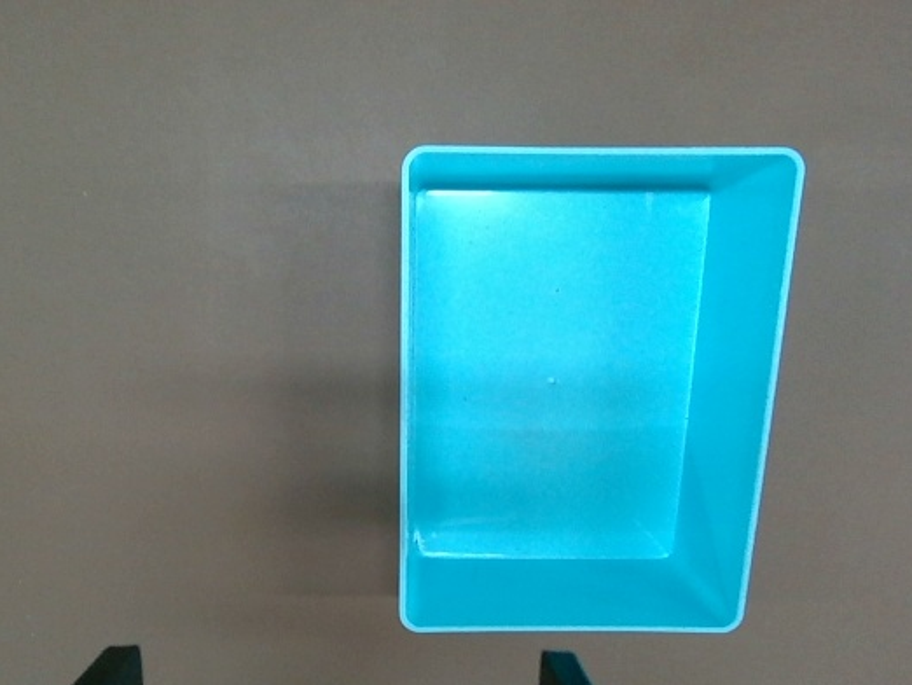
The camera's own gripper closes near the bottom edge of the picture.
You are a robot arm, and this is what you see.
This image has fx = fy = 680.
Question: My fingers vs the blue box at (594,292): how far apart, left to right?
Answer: right 6.6 inches

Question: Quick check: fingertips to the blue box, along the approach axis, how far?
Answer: about 14.3 inches

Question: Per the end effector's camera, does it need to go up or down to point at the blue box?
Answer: up

